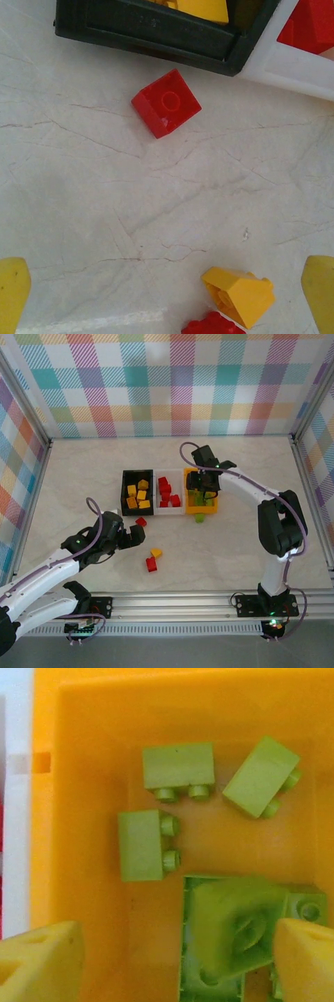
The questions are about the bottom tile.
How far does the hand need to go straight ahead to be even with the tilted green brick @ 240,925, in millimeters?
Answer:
Around 38 millimeters to go.
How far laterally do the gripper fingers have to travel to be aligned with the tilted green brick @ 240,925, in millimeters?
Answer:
Best guess: 27 millimeters right.
